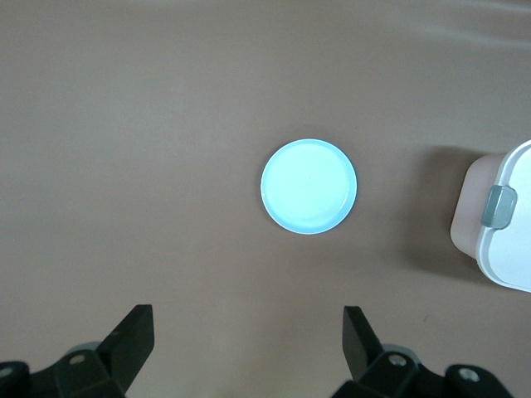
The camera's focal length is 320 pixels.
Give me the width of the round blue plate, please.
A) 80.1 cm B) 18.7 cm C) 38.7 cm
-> B
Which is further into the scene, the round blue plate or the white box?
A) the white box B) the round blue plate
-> B
